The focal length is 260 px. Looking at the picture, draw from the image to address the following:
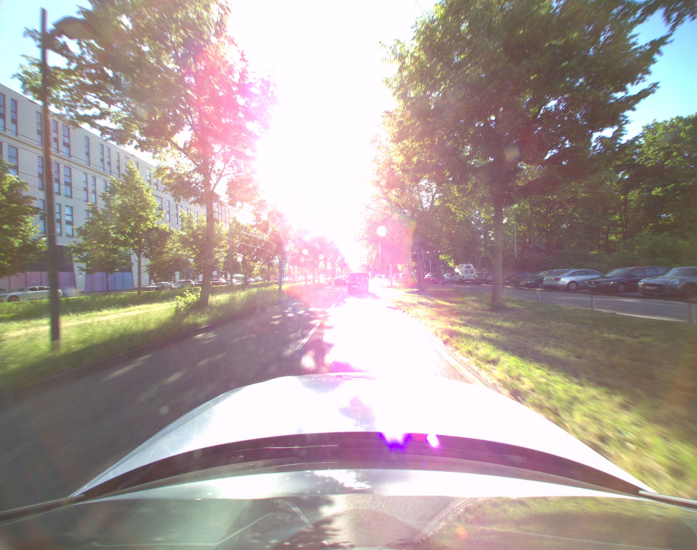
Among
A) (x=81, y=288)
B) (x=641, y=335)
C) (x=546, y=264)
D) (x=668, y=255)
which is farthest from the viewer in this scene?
(x=81, y=288)

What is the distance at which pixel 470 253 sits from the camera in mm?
42264

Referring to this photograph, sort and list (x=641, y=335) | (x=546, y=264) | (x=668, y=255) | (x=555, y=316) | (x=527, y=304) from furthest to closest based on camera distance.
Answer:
(x=546, y=264), (x=668, y=255), (x=527, y=304), (x=555, y=316), (x=641, y=335)

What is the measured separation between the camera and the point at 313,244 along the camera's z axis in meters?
29.8

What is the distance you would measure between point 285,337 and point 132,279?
2269 inches

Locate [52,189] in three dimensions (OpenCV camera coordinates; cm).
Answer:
(-566, -156, 491)

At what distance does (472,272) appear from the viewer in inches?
1421

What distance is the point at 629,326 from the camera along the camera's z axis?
5949 mm

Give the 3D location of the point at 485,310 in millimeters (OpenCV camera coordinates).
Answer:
(4722, 1317, 9318)

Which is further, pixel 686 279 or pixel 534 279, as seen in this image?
pixel 534 279

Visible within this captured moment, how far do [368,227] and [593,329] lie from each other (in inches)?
1074

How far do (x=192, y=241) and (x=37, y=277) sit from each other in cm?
2613

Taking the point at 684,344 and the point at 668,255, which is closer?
the point at 684,344

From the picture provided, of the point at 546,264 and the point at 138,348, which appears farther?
the point at 546,264

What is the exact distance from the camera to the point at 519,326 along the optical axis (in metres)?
6.61

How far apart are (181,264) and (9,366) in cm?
4271

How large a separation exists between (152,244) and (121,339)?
1951cm

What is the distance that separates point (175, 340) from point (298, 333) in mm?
2838

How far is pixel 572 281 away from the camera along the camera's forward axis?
59.3 ft

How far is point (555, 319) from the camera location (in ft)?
23.8

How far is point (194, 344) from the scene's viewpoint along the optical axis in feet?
19.6

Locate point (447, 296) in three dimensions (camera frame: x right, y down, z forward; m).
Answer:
(5.25, 1.27, 14.54)

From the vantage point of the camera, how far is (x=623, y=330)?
5.66m
